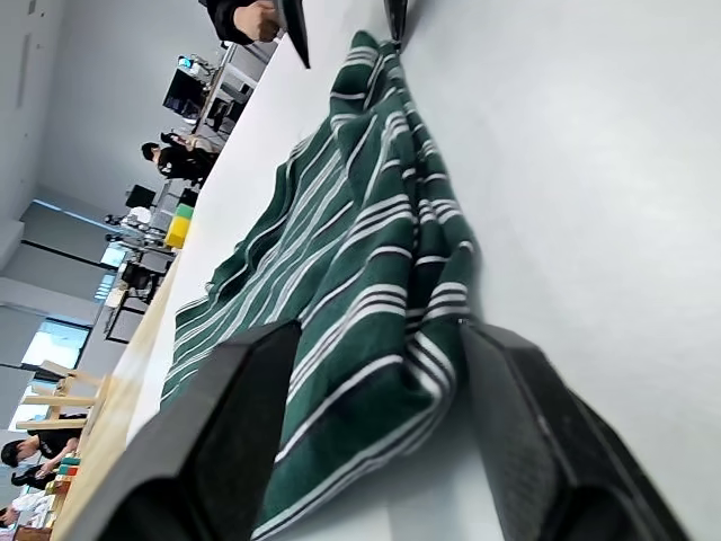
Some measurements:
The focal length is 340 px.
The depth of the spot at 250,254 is 0.294 m.
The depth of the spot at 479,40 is 0.158 m.
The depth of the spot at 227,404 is 0.061 m.
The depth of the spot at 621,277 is 0.084 m.
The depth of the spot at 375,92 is 0.217 m.
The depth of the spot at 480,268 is 0.113 m.
